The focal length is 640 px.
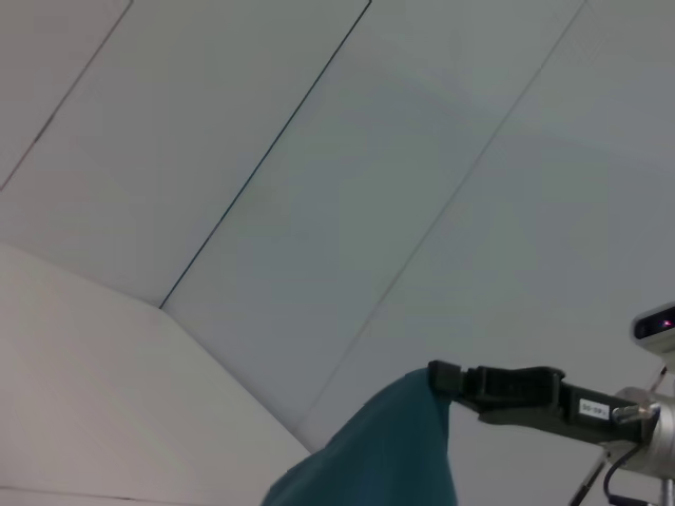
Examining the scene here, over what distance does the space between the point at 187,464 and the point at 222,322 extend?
1.764 ft

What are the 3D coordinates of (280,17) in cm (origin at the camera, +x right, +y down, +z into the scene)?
(-8.9, -42.7, 114.9)

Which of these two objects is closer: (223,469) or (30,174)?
(223,469)

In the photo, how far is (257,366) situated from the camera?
110.6cm

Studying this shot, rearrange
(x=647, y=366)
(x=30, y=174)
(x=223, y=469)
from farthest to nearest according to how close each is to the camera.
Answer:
1. (x=30, y=174)
2. (x=647, y=366)
3. (x=223, y=469)

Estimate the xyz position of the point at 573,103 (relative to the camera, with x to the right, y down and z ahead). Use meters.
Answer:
(0.375, -0.237, 1.000)

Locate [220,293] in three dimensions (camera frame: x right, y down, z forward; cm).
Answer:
(-20.4, 6.8, 120.0)

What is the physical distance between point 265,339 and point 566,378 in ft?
1.642

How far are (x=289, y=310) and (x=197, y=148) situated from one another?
33.2 centimetres

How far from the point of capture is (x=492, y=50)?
3.624 feet

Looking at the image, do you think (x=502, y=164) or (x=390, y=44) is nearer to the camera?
(x=502, y=164)

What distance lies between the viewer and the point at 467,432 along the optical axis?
891 millimetres

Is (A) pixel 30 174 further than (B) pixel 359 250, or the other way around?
(B) pixel 359 250

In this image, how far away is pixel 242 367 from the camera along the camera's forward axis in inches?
44.11

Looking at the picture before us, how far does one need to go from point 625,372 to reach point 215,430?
20.55 inches

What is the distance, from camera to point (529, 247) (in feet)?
3.115

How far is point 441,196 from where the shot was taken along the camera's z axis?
105.4 centimetres

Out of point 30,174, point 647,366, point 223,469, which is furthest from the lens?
point 30,174

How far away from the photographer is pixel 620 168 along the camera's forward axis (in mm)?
928

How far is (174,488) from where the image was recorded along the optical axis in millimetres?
580

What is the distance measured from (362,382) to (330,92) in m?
0.574

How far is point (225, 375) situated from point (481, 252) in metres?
0.468

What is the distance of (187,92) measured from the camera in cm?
107.8
